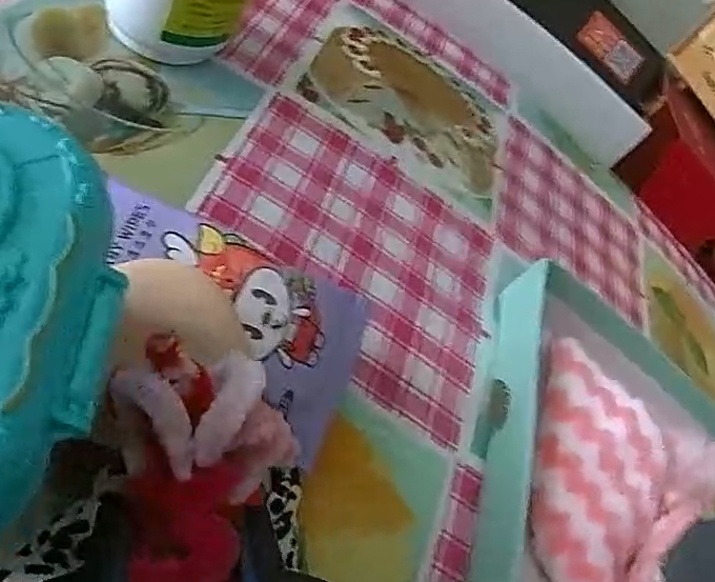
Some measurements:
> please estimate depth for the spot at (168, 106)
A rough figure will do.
Approximately 24 centimetres.
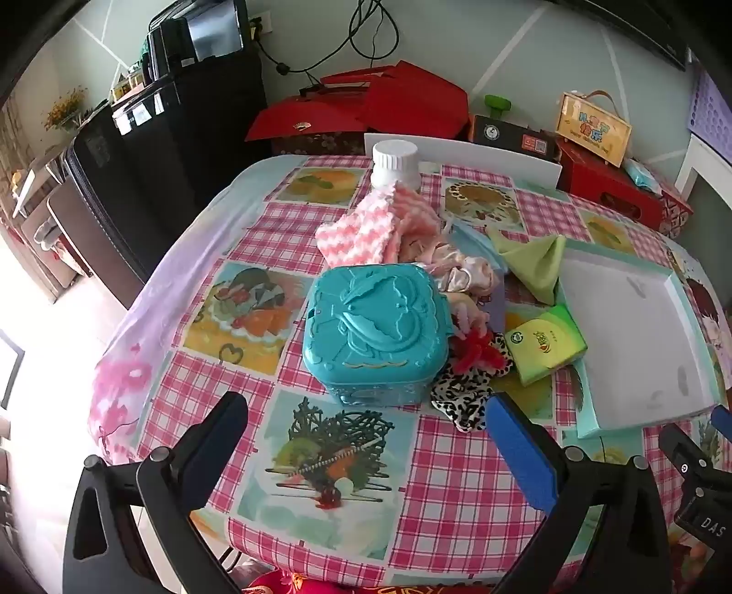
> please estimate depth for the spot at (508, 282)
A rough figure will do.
Approximately 27 centimetres.
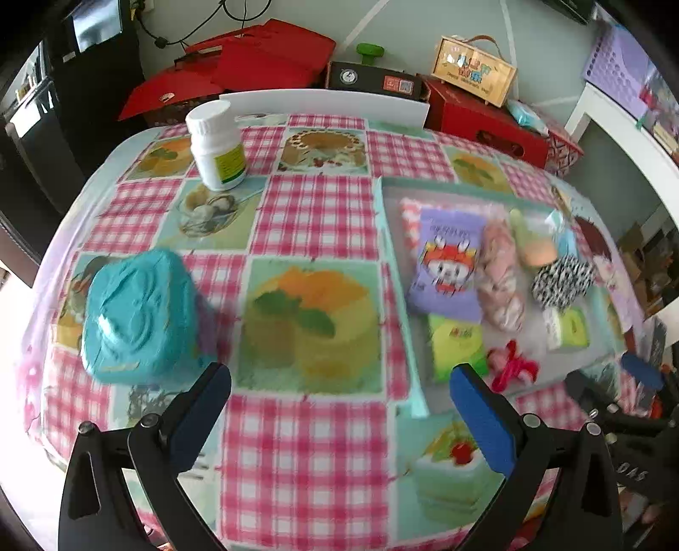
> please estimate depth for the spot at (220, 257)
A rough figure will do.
Approximately 22 centimetres.
